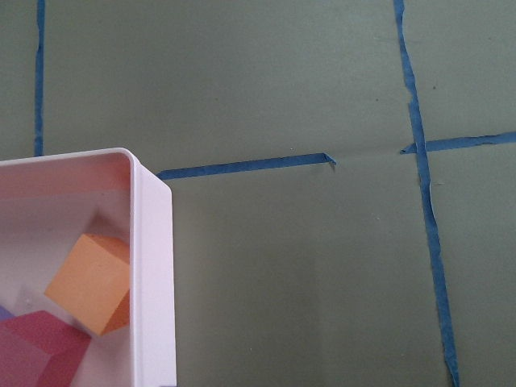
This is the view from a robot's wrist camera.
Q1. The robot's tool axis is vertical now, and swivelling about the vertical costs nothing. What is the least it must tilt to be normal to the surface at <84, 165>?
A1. approximately 87°

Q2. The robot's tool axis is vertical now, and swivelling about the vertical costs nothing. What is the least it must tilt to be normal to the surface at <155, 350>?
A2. approximately 85°

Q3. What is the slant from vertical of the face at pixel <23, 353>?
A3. approximately 88°

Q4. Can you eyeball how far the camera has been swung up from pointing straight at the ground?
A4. approximately 11°

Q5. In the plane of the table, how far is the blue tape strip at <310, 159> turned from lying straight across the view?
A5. approximately 4°

